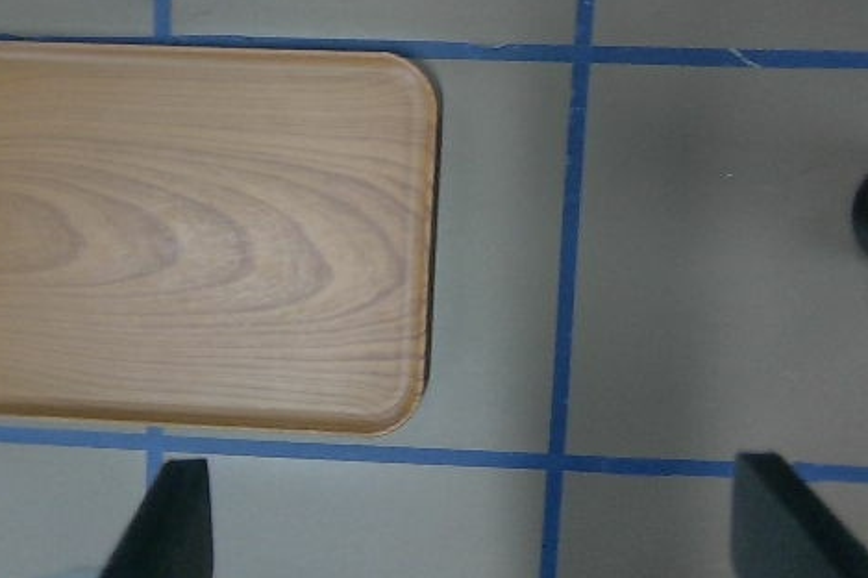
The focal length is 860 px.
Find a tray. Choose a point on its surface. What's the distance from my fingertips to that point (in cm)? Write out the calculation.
Where the fingertips would meet: at (465, 478), depth ~ 16.0 cm
Tray: at (165, 232), depth ~ 51.3 cm
Ahead = object depth - fingertip depth = 51.3 - 16.0 = 35.3 cm
Right of the fingertips ~ -15.2 cm
Down from the fingertips ~ -2.0 cm
Distance = sqrt(ahead**2 + right**2 + down**2) = sqrt(35.3**2 + (-15.2)**2 + (-2.0)**2) = 38.5 cm
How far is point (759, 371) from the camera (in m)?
0.505
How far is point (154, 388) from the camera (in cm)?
52.2
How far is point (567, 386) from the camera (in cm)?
51.1
